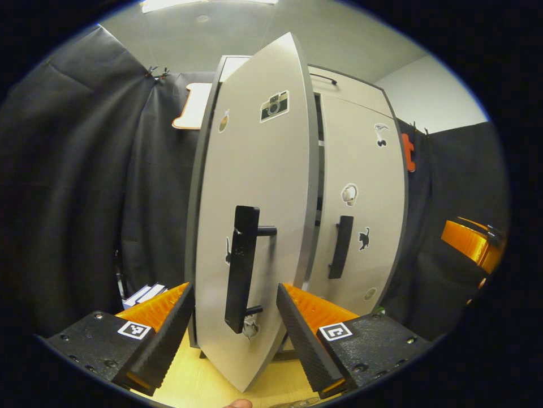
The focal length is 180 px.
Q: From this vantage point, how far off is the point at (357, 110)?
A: 410 millimeters.
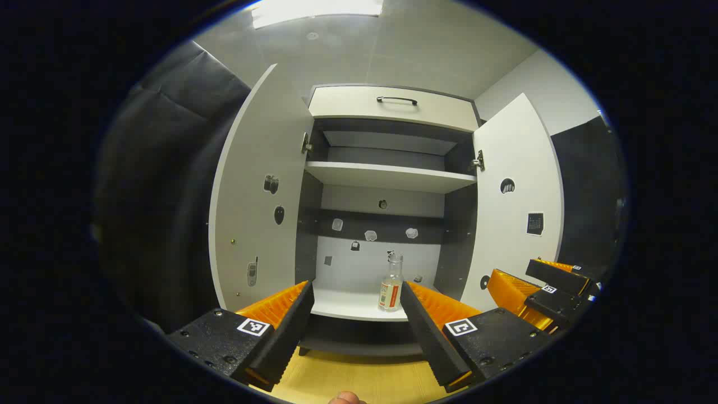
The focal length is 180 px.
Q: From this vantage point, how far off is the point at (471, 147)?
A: 440 millimeters.
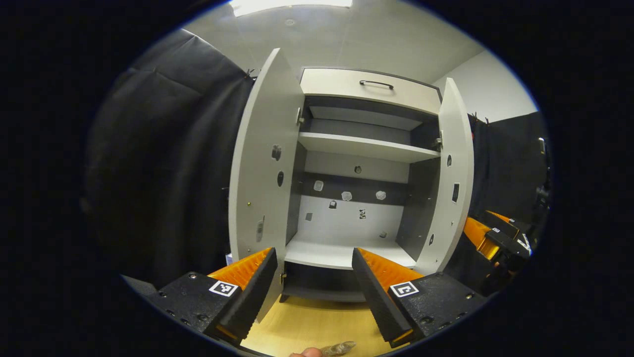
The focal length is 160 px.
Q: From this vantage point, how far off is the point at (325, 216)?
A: 699 millimeters.
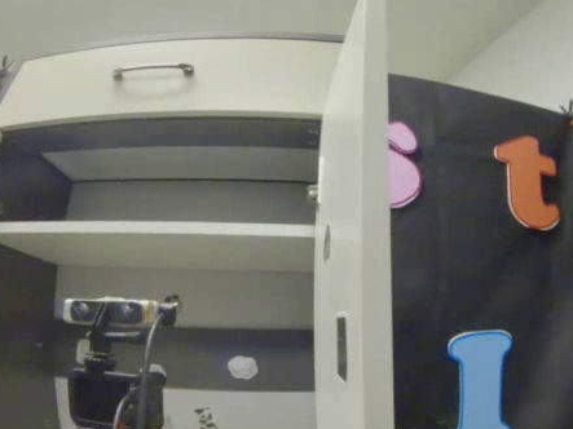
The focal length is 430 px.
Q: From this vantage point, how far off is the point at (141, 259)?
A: 612 millimeters.
